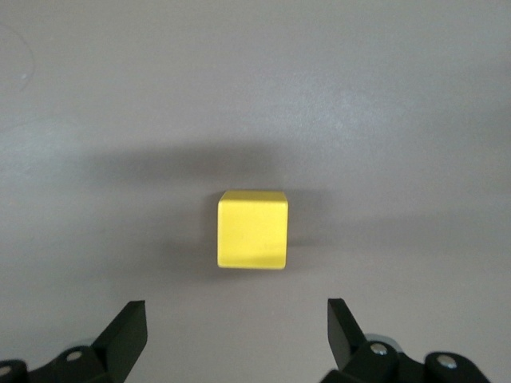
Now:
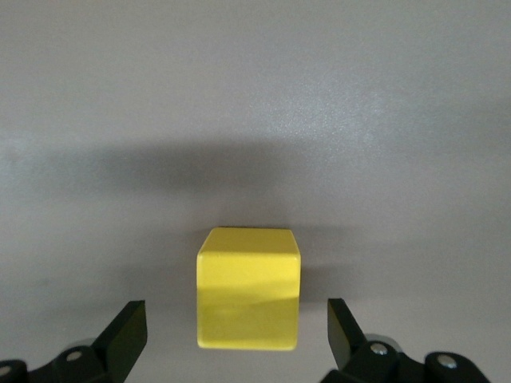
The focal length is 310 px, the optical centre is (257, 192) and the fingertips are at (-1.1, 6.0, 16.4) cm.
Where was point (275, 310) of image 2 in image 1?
[271, 239]
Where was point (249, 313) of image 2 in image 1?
[253, 241]
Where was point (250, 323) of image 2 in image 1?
[254, 248]
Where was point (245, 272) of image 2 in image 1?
[250, 213]
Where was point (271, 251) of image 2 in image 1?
[268, 200]
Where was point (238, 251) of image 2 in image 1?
[246, 200]
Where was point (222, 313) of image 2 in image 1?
[235, 241]
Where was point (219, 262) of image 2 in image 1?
[233, 207]
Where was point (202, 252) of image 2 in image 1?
[221, 200]
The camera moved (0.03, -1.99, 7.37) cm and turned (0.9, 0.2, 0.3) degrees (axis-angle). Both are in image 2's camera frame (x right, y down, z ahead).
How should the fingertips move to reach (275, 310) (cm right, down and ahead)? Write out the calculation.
Match in image 1: (271, 239)
Lens distortion: small
Without the rotation = (271, 239) rotated by (-0.9, -0.2, -0.3) degrees = (270, 244)
Parallax in y = 244 - 310 = -66 px
Pixels from centre = 244 - 192 = 52 px
Depth = (focal length × move down - pixels from centre × move ahead) / parallax = (310 × (-1.99) - 52 × 7.37) / (-66) = (-616.9 - 383.24) / (-66) = -1000.14 / (-66) = 15.2 cm
Right of the camera = (x - centre x) × depth / focal length = (275 - 257) × 15.2 / 310 = 0.9 cm
Down from the camera = (y - centre y) × depth / focal length = (310 - 192) × 15.2 / 310 = 5.8 cm
From the fingertips = (right, down, depth) - fingertips = (0.9, 5.8, 15.2) - (-1.1, 6.0, 16.4) = (2.0, -0.2, -1.2) cm
Is that point where the fingertips would close? yes
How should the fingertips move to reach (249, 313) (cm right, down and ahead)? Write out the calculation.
Match in image 1: (253, 241)
Lens distortion: small
Without the rotation = (253, 241) rotated by (-0.9, -0.2, -0.3) degrees = (252, 246)
Parallax in y = 246 - 313 = -67 px
Pixels from centre = 246 - 192 = 54 px
Depth = (focal length × move down - pixels from centre × move ahead) / parallax = (310 × (-1.99) - 54 × 7.37) / (-67) = (-616.9 - 397.98) / (-67) = -1014.88 / (-67) = 15.1 cm
Right of the camera = (x - centre x) × depth / focal length = (249 - 257) × 15.1 / 310 = -0.4 cm
Down from the camera = (y - centre y) × depth / focal length = (313 - 192) × 15.1 / 310 = 5.9 cm
From the fingertips = (right, down, depth) - fingertips = (-0.4, 5.9, 15.1) - (-1.1, 6.0, 16.4) = (0.7, -0.1, -1.3) cm
Is that point where the fingertips would close? yes
